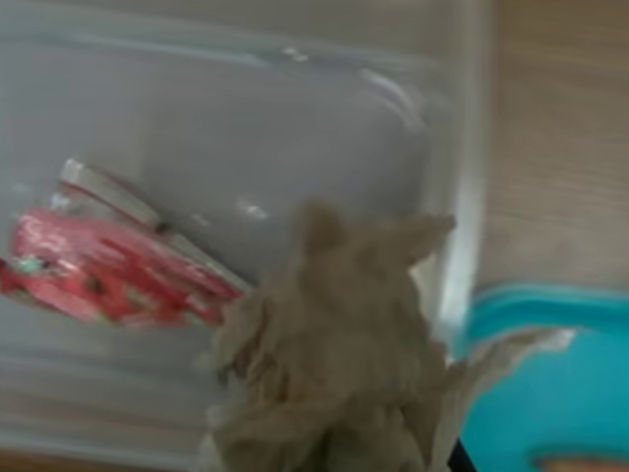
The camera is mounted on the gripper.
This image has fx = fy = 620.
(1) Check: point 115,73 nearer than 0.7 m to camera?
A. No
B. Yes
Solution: B
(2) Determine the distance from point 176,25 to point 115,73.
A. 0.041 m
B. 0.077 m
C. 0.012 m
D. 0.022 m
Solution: A
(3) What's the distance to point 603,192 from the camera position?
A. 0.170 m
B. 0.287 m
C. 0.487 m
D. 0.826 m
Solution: B
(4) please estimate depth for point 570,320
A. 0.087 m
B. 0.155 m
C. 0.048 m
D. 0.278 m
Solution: D
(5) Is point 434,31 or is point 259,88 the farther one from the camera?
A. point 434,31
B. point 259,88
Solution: B
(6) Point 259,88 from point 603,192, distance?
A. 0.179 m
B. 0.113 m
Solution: A
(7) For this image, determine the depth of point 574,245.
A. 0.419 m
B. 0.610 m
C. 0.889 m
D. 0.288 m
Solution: D
